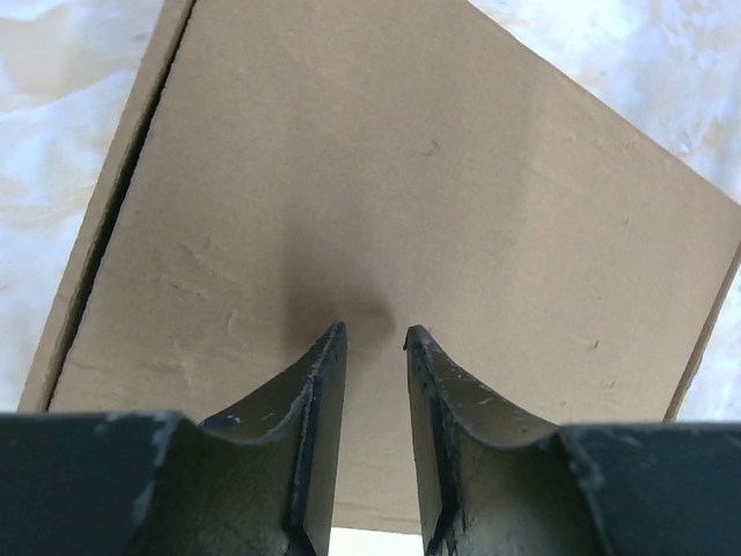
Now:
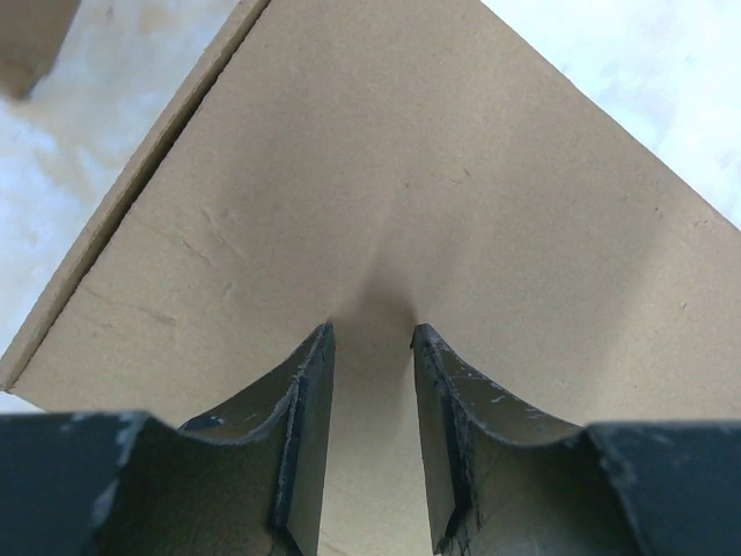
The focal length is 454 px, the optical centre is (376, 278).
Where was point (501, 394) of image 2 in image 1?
on the gripper
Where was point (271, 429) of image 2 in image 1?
on the gripper
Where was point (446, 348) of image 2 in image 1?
on the gripper
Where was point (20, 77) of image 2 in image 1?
out of view
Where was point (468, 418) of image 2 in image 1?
on the gripper
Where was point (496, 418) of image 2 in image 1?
on the gripper
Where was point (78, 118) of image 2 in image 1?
out of view
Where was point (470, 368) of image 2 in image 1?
on the gripper
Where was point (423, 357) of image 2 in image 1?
on the gripper
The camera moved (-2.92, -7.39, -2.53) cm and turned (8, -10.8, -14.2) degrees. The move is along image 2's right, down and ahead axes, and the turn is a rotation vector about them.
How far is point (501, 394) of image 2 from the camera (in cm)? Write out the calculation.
Match in image 1: it moves with the camera, so can't triangulate
Depth ≈ 9.0 cm
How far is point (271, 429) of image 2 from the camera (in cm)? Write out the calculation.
Match in image 1: it moves with the camera, so can't triangulate
Depth ≈ 6.9 cm
